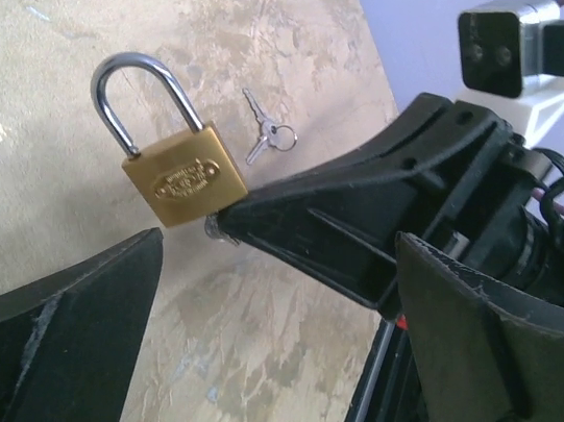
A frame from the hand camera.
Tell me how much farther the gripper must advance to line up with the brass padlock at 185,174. Close to 1.7cm.
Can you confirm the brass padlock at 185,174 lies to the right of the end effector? No
